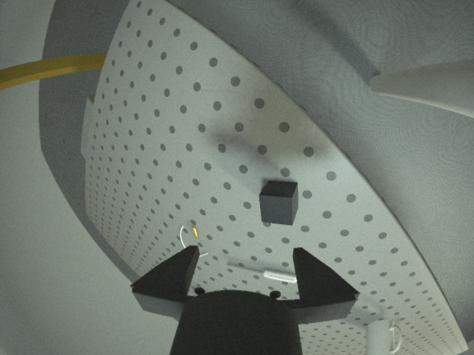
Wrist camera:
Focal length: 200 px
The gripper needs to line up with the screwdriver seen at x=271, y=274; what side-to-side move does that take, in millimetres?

30mm right

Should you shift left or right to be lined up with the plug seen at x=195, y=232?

Left

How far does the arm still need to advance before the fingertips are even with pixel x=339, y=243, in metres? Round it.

0.13m

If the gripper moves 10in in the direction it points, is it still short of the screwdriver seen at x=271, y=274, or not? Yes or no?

No

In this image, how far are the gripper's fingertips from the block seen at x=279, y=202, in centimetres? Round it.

12cm

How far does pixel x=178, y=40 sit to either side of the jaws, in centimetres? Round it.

11cm left

